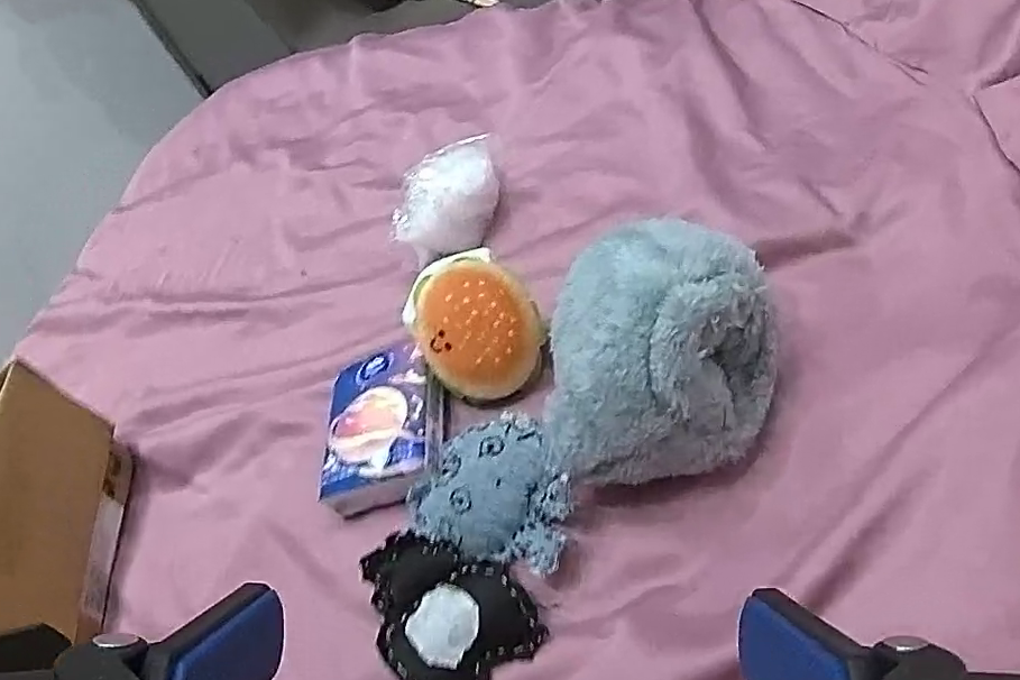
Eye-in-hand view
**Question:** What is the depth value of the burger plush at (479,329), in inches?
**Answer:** Approx. 13.5 in

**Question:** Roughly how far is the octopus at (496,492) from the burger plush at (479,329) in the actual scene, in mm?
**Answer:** Approx. 71 mm

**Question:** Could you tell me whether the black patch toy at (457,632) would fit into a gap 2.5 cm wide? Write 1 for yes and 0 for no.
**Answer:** 0

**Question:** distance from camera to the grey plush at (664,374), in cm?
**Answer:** Approx. 25.9 cm

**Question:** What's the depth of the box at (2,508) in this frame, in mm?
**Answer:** Approx. 353 mm

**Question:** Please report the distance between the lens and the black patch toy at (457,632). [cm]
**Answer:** Approx. 28.2 cm

